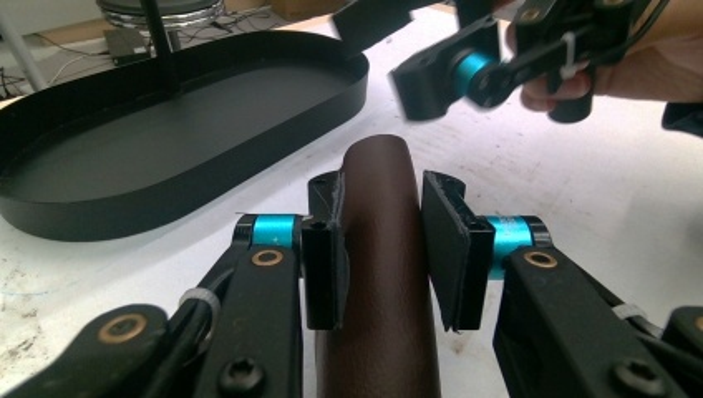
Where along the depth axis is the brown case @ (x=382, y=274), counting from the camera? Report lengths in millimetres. Roughly 89mm
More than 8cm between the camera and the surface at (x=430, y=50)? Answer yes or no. Yes
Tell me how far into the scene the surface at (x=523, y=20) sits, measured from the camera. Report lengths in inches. Roughly 4.7in
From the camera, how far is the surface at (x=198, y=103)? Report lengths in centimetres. Roughly 31.3cm
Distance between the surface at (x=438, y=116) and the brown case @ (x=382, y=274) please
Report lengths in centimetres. Roughly 6.8cm
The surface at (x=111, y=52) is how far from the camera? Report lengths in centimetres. Roughly 182.9cm
